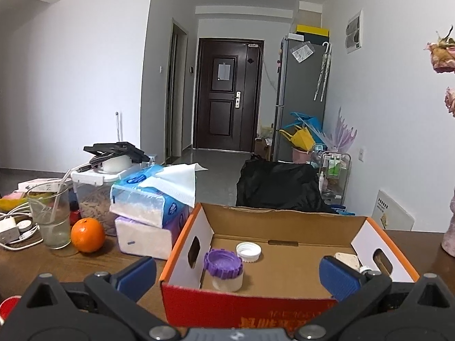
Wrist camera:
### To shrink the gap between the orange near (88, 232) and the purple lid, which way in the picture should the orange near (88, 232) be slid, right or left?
Right.

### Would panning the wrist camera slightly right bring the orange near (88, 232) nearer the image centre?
No.

